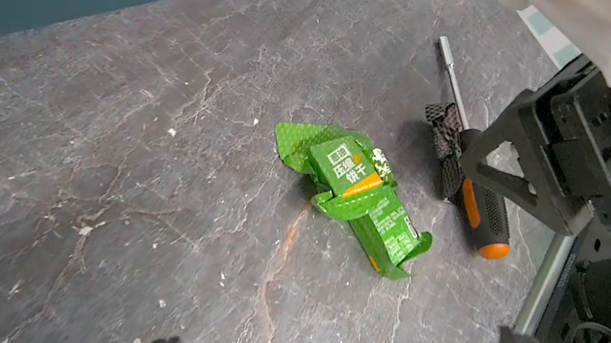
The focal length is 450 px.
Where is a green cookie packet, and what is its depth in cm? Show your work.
Location: (334, 155)
Edge pixels: (297, 124), (420, 254)
Span in the image = sqrt((420 - 297)**2 + (254 - 124)**2) = 179 px
Actual span ~ 11.3 cm
Depth = focal length * actual span / span in the image = 450 * 11.3 / 179 = 28.4 cm
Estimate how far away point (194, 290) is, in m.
0.223
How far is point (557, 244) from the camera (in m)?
0.394
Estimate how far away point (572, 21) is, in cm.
20.5
